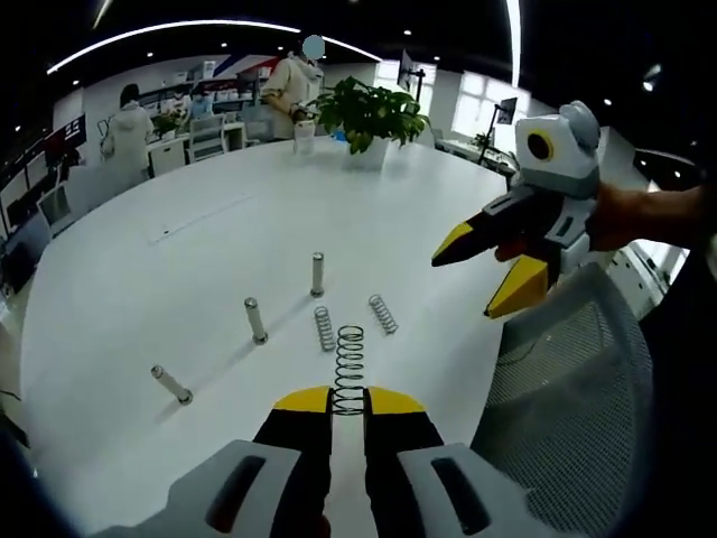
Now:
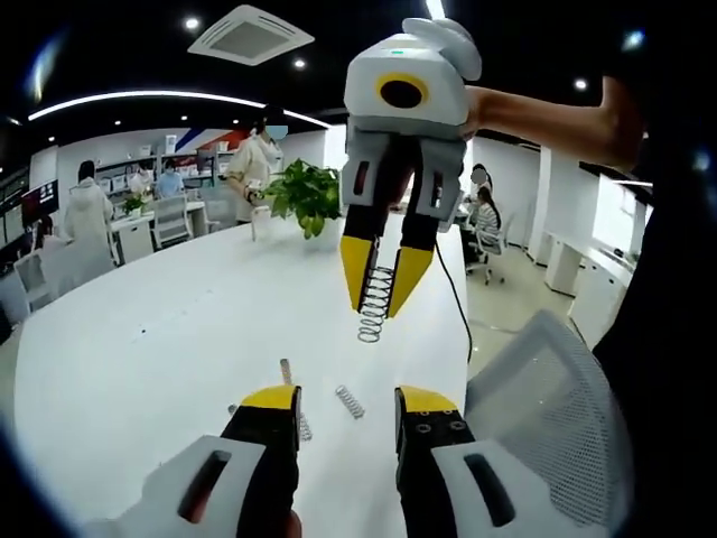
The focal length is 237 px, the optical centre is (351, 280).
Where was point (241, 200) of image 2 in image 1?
[282, 120]
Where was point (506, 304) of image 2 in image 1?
hidden
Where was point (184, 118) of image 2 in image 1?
[223, 45]
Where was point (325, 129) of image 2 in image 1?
[376, 62]
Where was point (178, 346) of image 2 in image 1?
[203, 245]
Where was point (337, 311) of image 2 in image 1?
[381, 225]
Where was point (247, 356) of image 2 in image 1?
[277, 256]
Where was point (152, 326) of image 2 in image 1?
[178, 228]
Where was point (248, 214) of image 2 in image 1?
[289, 131]
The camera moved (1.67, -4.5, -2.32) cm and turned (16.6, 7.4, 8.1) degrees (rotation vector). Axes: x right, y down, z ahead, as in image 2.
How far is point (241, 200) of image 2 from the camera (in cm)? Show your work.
In image 1: (282, 120)
Lens distortion: too large to triangulate
Estimated depth ≈ 145.0 cm
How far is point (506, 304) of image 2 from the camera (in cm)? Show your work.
In image 1: hidden, so can't triangulate
Estimated depth ≈ 217.7 cm
